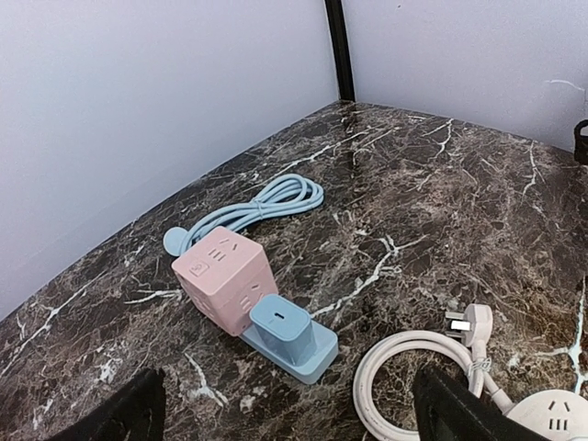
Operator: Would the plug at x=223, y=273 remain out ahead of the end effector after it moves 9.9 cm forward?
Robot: Yes
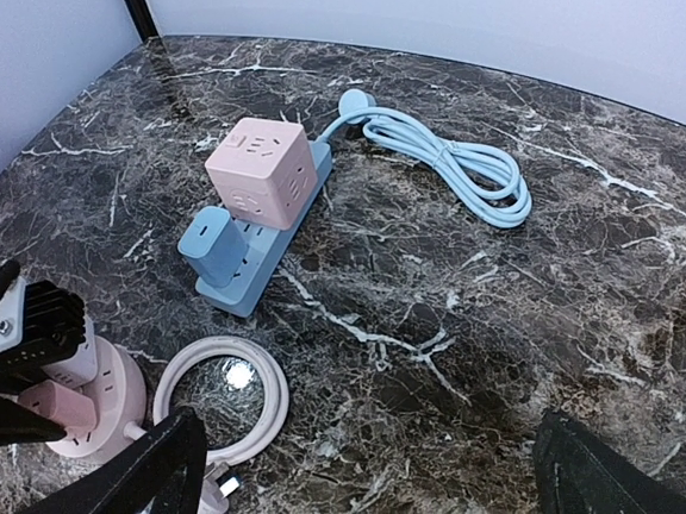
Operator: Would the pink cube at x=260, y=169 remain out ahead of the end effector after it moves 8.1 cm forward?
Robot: Yes
